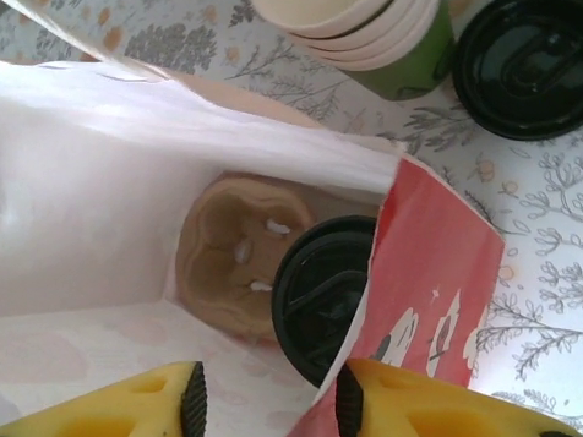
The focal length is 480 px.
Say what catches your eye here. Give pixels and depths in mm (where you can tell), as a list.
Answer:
- takeout coffee (326, 291): 237 mm
- loose lid (538, 59): 297 mm
- red-and-white paper bag (434, 273)
- cardboard cup holder (225, 255)

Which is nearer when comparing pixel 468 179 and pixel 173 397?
pixel 173 397

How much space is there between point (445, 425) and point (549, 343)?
26.0cm

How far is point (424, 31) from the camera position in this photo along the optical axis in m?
0.251

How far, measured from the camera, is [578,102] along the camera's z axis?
0.276m

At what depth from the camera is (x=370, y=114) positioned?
0.366 meters

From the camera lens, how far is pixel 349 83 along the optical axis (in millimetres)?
378

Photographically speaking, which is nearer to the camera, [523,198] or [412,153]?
[523,198]

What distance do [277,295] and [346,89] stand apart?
0.654 ft

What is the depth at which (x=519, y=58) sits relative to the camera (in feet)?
0.987

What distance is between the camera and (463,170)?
1.080ft

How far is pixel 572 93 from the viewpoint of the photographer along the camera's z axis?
0.937 ft

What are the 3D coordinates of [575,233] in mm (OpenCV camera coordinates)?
(170, 9, 294)

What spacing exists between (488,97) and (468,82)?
1.7cm

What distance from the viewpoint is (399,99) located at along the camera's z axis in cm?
34.2

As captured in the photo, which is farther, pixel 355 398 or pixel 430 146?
pixel 430 146

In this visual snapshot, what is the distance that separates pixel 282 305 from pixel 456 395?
17.2cm

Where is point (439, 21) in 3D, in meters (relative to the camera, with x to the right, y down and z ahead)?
(0.083, -0.111, 0.267)
